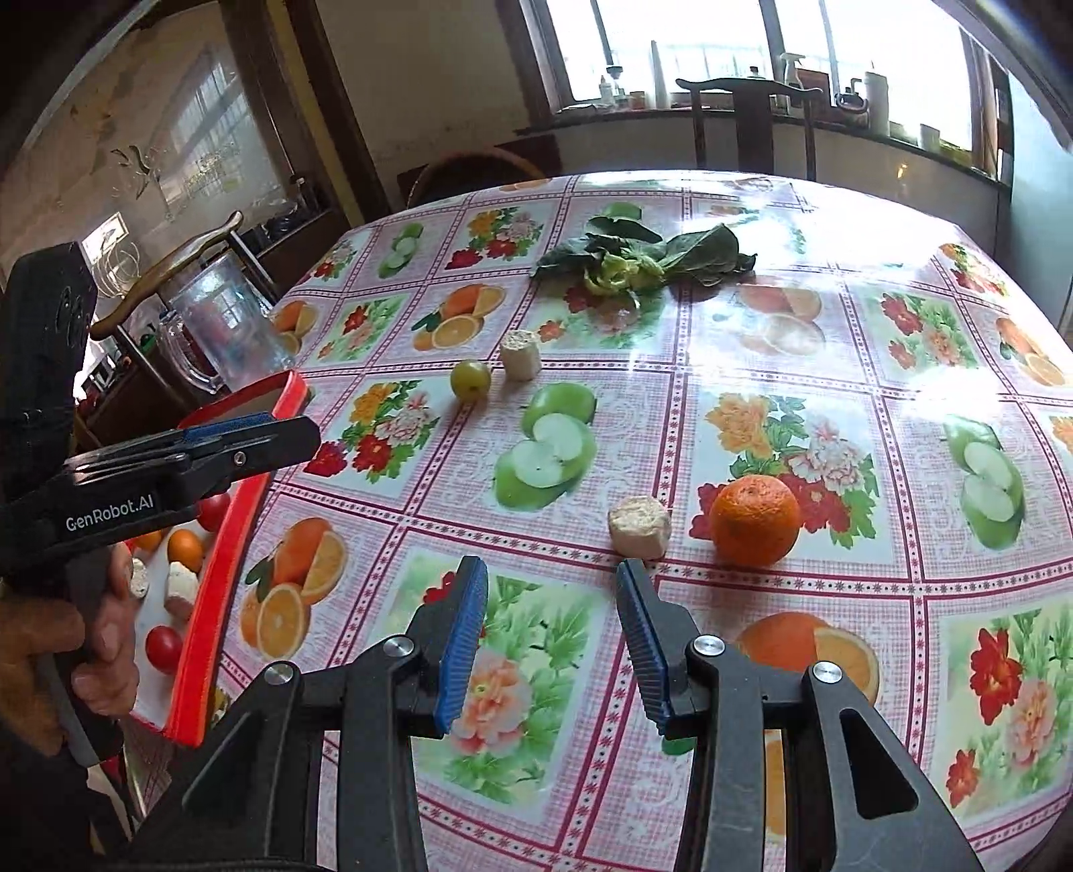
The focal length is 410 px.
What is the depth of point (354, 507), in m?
0.218
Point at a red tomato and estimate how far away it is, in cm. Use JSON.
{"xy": [210, 510], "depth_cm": 21.9}
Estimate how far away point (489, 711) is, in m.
0.135
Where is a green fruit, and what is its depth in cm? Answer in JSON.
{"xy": [568, 398], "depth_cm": 23.4}
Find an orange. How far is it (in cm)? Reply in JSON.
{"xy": [754, 519], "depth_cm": 13.3}
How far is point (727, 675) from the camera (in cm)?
6.6
